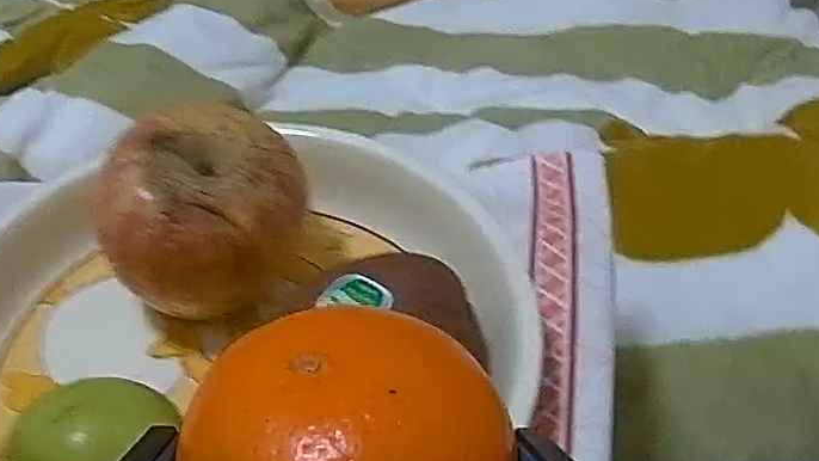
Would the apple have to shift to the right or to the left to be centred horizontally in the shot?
Right
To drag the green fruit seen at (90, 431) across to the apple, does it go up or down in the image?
Up
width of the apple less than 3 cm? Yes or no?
No
